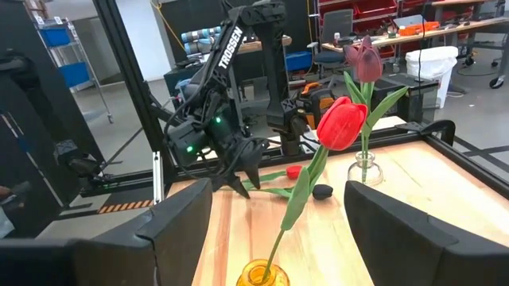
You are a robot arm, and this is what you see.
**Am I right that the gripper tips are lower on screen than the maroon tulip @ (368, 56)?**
yes

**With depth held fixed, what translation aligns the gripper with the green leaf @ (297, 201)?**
right: 2.9 centimeters / down: 7.9 centimeters

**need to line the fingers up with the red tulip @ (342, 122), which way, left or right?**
right

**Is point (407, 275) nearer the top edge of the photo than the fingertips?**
no

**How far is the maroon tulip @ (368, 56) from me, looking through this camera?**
around 32.2 centimeters

